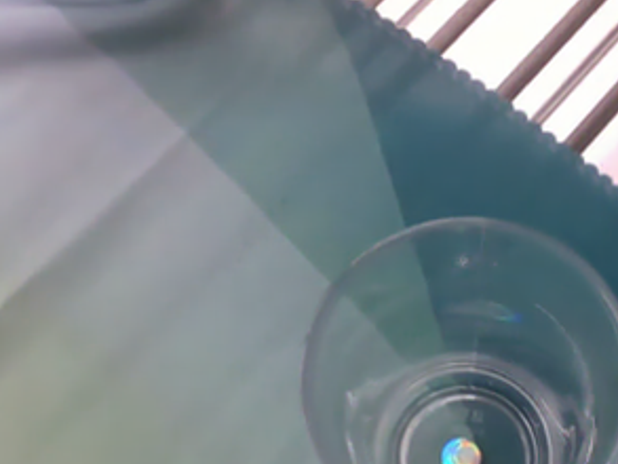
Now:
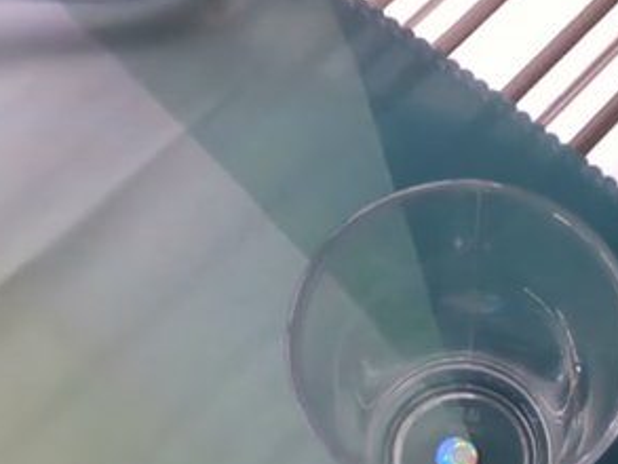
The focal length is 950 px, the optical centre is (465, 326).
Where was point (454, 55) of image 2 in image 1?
[450, 53]
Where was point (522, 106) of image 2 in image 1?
[519, 102]
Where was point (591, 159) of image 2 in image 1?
[588, 156]
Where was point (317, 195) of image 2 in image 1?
[318, 198]
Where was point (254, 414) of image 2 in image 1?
[263, 419]
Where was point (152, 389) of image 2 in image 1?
[165, 396]
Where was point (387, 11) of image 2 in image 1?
[380, 11]
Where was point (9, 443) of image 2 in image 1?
[29, 452]
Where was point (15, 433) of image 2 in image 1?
[34, 442]
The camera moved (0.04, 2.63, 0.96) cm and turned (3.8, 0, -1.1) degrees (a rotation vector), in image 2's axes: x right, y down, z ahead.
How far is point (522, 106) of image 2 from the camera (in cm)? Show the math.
Same point in image 1: (519, 102)
Lens distortion: small
Without the rotation = (519, 102) rotated by (-3.8, 0, 1.1) degrees = (522, 169)
Shift in y = 169 - 106 = 63 px
Pixels from centre = 169 - 326 = -157 px
Depth = (focal length × move down - pixels from centre × move ahead) / shift = (950 × 2.63 - (-157) × 0.96) / 63 = (2498.5 - (-150.72)) / 63 = 2649.22 / 63 = 42.1 cm
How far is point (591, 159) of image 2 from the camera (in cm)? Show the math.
Same point in image 1: (588, 156)
Lens distortion: small
Without the rotation = (588, 156) rotated by (-3.8, 0, 1.1) degrees = (589, 223)
Shift in y = 223 - 159 = 64 px
Pixels from centre = 223 - 326 = -103 px
Depth = (focal length × move down - pixels from centre × move ahead) / shift = (950 × 2.63 - (-103) × 0.96) / 64 = (2498.5 - (-98.88)) / 64 = 2597.38 / 64 = 40.6 cm
